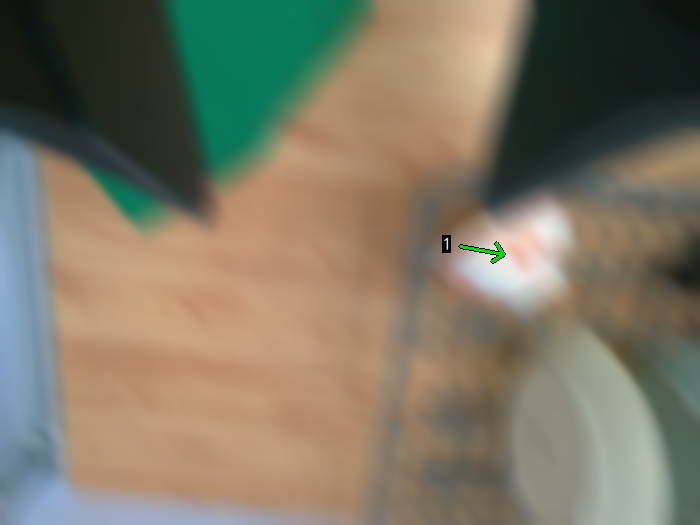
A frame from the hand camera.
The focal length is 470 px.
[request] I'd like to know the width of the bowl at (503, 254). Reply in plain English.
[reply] Roughly 93 mm.
